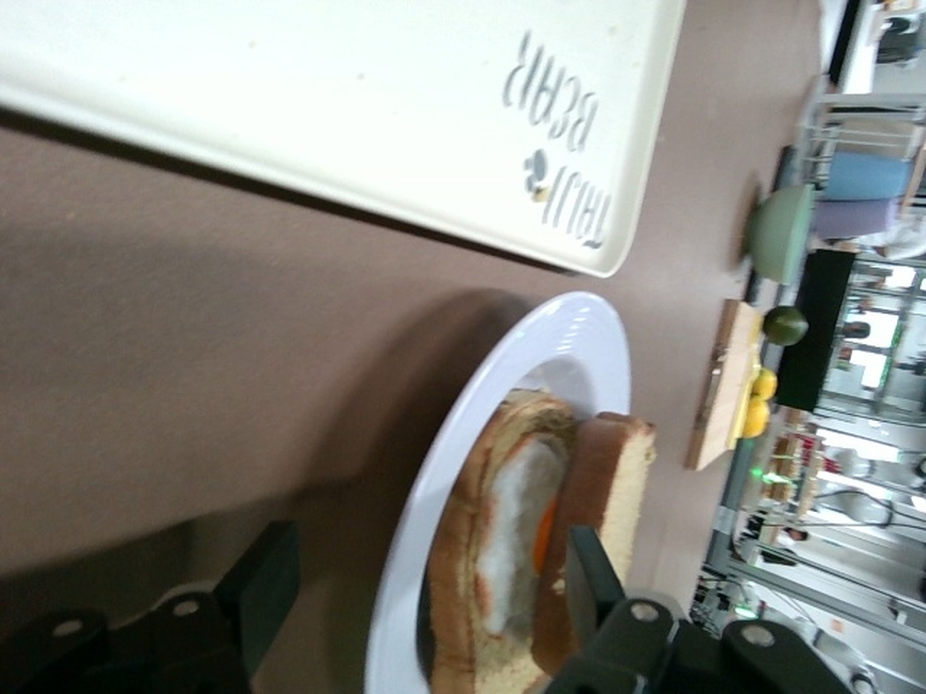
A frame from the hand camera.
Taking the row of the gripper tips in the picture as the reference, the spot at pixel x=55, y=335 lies above it.
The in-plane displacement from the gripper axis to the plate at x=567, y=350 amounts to 2.1 in right and 2.2 in up.
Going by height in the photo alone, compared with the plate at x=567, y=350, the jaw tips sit lower.
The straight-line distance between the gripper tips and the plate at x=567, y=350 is 4.6 in.
